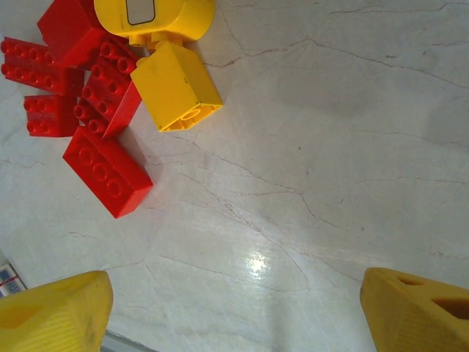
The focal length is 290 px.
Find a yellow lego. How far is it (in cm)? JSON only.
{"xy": [174, 86], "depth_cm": 15.6}
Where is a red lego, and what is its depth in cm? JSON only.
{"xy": [101, 163], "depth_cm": 20.1}
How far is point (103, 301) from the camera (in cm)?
8.8
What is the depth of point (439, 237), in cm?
14.9
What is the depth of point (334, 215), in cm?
16.8
